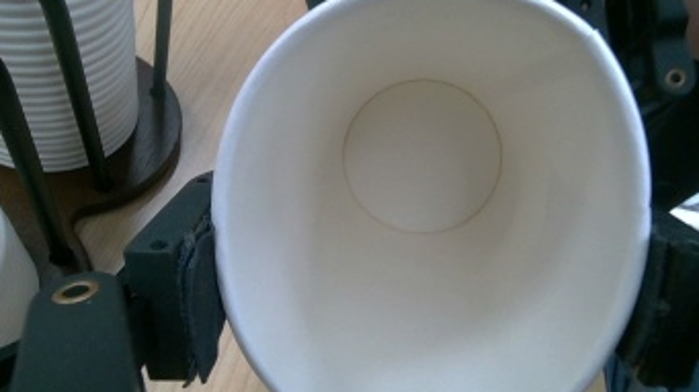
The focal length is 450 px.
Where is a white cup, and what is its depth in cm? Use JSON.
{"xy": [433, 173], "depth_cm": 13.4}
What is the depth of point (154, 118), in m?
0.24
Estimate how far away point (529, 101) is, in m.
0.09
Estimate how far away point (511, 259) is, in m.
0.10
